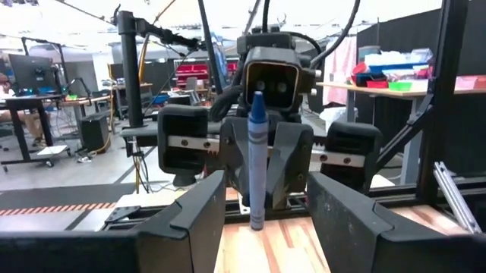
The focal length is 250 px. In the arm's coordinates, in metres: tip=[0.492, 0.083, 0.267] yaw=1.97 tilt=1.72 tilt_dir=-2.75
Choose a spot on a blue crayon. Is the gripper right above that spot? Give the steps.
Blue crayon: pixel (257, 152)
Spot straight below the gripper: (267, 181)
Offset right in the image ≈ -0.004 m
Offset up in the image ≈ 0.004 m
Image right, in the arm's axes = (cos(yaw), sin(yaw)) = (cos(1.97), sin(1.97)) = (-0.389, 0.921)
Image up, in the arm's axes = (-sin(yaw), cos(yaw)) = (-0.921, -0.389)
Move = offset right × image right + offset up × image up = -0.004 × (-0.389, 0.921) + 0.004 × (-0.921, -0.389) = (-0.002, -0.005) m
Target = tip + move = (0.492, 0.083) + (-0.002, -0.005) = (0.490, 0.078) m
Distance to move = √((-0.002)² + (-0.005)²) = 0.005 m
Lined up (within 0.02 m)? 0.005 < 0.02, so yes
